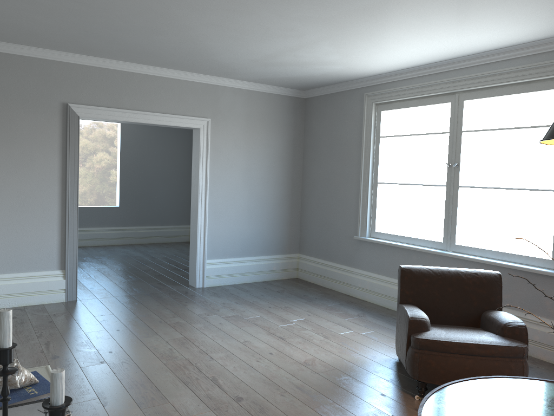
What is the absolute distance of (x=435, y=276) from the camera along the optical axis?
386 centimetres

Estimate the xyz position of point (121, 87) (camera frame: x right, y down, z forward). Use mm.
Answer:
(-1812, -1366, 5588)

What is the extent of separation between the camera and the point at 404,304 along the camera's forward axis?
381cm

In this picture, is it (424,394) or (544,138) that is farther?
(424,394)

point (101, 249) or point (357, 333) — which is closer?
point (357, 333)

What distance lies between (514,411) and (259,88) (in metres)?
5.27

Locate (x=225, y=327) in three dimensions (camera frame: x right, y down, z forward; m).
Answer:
(-0.50, 1.20, 4.69)

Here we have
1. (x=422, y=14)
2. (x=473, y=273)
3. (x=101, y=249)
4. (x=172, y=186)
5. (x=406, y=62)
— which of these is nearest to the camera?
(x=422, y=14)

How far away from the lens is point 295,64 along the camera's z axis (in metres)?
5.34

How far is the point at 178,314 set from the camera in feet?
16.5

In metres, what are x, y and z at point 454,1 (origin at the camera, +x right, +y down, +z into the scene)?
(1.23, -1.40, 3.32)

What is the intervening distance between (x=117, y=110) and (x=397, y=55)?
125 inches

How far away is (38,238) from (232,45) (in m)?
2.95

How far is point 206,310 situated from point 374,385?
230 cm

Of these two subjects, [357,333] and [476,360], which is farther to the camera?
[357,333]

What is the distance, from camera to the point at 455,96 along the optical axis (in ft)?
16.2

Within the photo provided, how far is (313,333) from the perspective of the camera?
459 cm

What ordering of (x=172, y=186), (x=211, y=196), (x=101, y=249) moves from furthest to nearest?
(x=172, y=186) > (x=101, y=249) > (x=211, y=196)

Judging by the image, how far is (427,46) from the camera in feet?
14.6

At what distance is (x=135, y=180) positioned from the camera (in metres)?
9.79

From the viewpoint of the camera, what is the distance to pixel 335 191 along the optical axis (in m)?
6.48

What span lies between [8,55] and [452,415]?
5160 mm

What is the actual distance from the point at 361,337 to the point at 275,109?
352 cm
